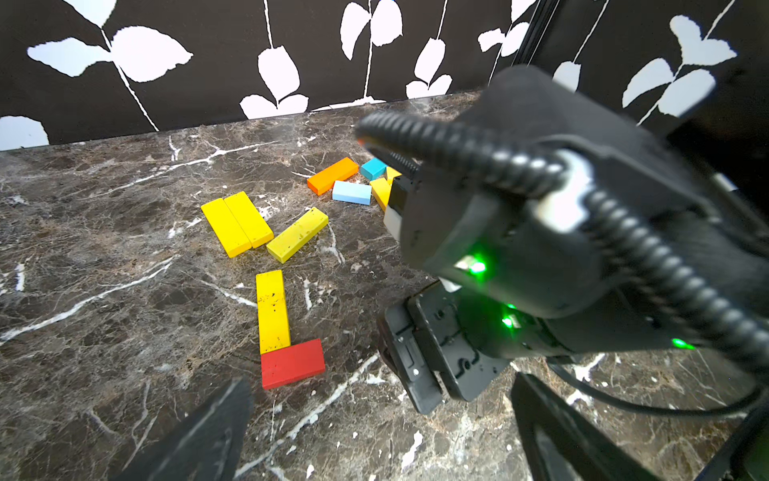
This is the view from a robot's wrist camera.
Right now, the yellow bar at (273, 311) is 9 in from the gripper tips.
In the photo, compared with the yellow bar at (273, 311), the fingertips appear lower.
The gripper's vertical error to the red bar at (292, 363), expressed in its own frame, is 6 in down.
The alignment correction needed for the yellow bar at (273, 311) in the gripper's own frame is 5 in to the left and 5 in down.
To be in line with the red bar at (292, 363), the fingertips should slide 3 in to the left.
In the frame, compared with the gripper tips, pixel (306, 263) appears higher.
